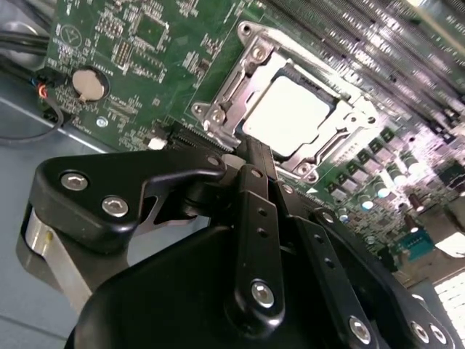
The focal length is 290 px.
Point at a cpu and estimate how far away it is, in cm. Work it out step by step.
Location: (287, 117)
Endpoints: (260, 100), (314, 138)
Size in the image = sqrt((314 - 260)^2 + (138 - 100)^2) = 66 px
Real size ≈ 4.2 cm
Distance from the camera = focal length * real size / size in the image = 290 * 4.2 / 66 = 18.5 cm
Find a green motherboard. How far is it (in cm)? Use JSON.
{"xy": [131, 43], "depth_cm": 16.7}
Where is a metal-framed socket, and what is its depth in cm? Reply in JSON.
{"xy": [219, 117], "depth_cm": 18.4}
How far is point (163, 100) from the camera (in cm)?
18.6
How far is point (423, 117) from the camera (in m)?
0.172
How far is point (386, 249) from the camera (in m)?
0.242
